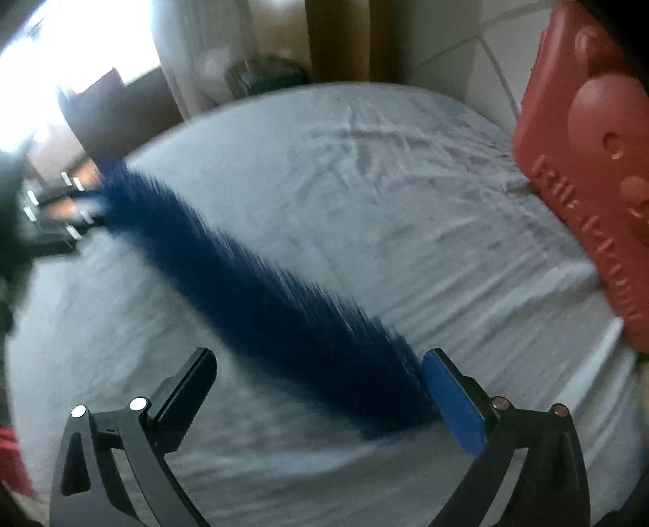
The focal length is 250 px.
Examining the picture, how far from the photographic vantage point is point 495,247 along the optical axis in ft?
0.516

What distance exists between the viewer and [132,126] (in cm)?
85.2

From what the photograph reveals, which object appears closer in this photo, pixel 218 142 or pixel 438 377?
pixel 438 377

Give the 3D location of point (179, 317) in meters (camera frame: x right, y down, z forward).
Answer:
(-0.094, 0.028, 0.149)

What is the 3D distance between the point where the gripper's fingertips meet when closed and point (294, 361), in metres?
0.019

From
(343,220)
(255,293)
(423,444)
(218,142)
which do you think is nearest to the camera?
(423,444)

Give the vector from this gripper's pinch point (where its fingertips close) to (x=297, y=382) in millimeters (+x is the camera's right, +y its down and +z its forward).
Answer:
(-13, 22, -1)

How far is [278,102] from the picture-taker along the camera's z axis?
0.890ft

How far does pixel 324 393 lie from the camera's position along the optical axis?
0.124m

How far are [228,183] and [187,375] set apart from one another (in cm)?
17.3

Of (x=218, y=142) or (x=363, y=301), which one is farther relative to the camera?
(x=218, y=142)

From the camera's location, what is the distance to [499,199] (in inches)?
7.04

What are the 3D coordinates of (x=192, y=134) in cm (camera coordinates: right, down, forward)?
(-16.4, -18.2, 25.5)

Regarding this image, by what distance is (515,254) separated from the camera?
6.05 inches

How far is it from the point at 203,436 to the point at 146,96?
143.3 cm

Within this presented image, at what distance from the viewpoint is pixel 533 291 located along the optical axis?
139 millimetres

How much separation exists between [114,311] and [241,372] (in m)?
0.126

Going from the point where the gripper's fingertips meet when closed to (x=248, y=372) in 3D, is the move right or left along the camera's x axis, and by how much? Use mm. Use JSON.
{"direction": "left", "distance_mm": 42}

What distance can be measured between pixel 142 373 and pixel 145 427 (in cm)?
11.1

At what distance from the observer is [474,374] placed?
121 millimetres

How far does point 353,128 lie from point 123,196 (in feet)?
0.778

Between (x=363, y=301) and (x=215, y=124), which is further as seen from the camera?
(x=215, y=124)

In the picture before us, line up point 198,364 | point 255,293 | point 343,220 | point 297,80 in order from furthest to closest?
point 297,80 > point 343,220 > point 255,293 > point 198,364

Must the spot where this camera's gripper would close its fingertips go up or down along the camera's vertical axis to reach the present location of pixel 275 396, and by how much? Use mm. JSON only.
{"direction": "down", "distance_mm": 30}

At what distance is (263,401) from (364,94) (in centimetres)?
36.5

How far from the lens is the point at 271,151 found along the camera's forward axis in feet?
0.711

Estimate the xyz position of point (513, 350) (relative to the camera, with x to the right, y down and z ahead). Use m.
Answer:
(0.128, 0.049, 0.123)
